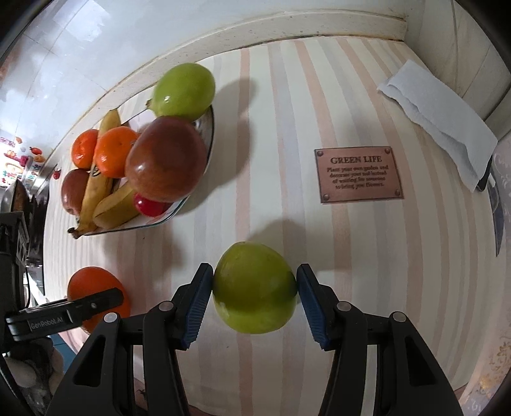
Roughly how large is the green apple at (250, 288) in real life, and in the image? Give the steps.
Physical size ≈ 5.1 cm
Endpoints: (212, 288), (297, 288)
Apparent size = 297 - 212 = 85 px
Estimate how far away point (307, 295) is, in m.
0.094
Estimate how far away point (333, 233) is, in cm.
14.3
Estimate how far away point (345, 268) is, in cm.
13.6
